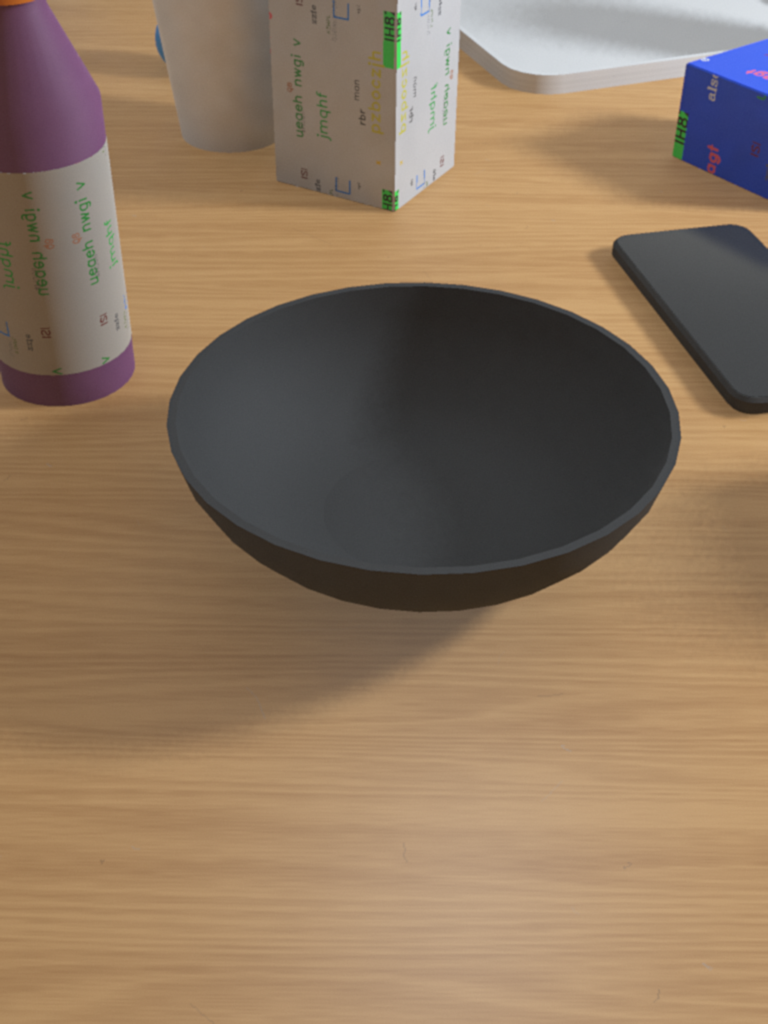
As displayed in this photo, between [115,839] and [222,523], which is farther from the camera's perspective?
[222,523]

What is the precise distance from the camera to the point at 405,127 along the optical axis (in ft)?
2.146

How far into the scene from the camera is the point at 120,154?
2.385 ft

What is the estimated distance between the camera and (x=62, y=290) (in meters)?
0.503

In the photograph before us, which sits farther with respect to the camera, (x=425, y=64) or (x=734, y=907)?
(x=425, y=64)

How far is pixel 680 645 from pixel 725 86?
37.3cm

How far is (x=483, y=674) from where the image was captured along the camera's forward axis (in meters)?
0.419

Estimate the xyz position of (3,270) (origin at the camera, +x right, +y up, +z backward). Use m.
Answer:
(-0.143, 0.091, -0.499)

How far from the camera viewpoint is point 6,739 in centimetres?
39.6

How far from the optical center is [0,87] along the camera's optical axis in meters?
0.458

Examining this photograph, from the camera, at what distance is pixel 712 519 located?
0.481 metres

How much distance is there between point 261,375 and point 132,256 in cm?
17.2

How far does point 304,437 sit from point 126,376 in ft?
0.307

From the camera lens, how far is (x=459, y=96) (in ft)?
2.615

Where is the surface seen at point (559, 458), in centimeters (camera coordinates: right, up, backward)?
(6.5, 2.0, -49.1)

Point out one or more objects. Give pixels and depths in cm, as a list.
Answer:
- bowl [423, 442]: 50.9 cm

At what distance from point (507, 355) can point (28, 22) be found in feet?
0.687

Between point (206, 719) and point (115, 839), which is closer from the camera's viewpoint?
point (115, 839)
